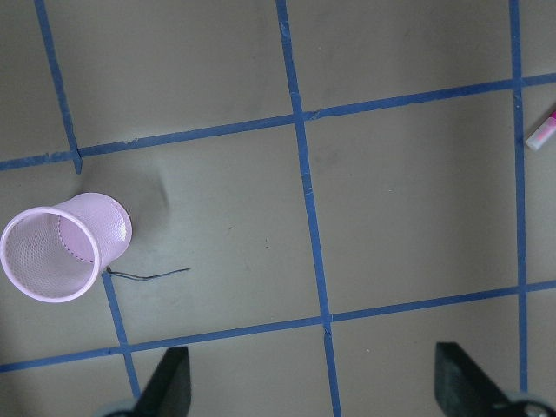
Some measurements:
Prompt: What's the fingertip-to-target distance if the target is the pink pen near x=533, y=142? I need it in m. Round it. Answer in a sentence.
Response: The distance separating the pink pen near x=533, y=142 from the fingertips is 0.41 m.

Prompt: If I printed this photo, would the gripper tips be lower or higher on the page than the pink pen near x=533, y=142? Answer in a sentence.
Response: The gripper tips are lower in the photo.

